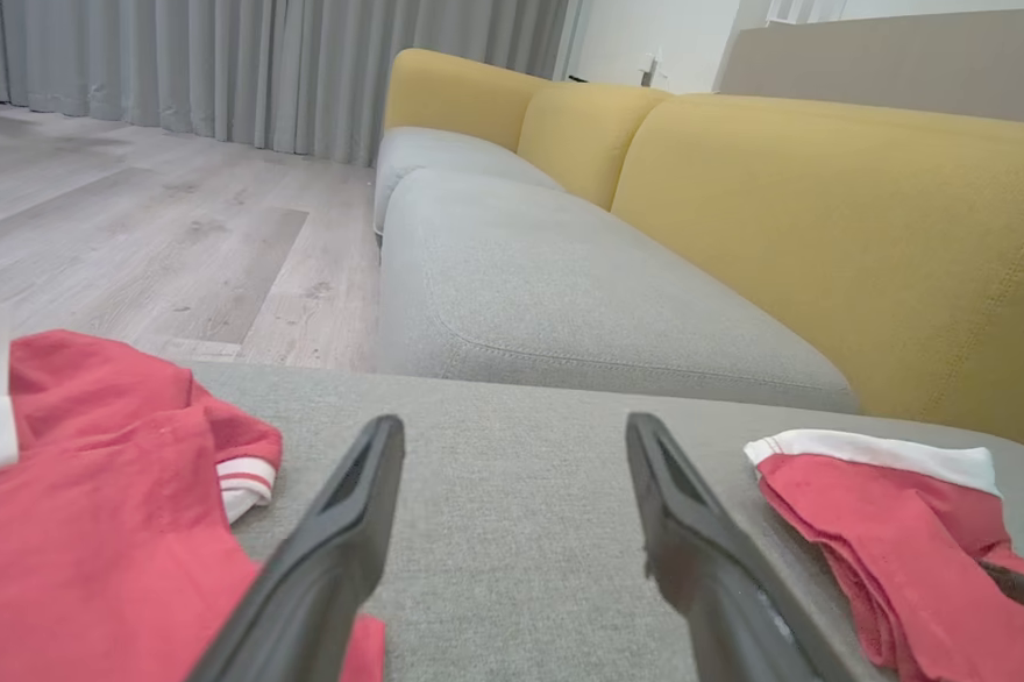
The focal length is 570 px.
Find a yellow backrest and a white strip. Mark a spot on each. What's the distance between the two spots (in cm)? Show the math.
Yellow backrest: pixel (953, 243), depth: about 66.2 cm
White strip: pixel (962, 468), depth: about 29.7 cm
Offset across the image: about 35.8 cm
Depth offset = 66.2 - 29.7 = 36.5 cm
Distance = sqrt(offset across the image^2 + depth offset^2) = sqrt(35.8^2 + 36.5^2) = 51.1 cm
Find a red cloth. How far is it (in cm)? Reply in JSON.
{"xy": [1, 602], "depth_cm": 13.1}
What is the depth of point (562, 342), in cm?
59.3
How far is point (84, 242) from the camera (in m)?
1.41
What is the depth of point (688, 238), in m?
1.20
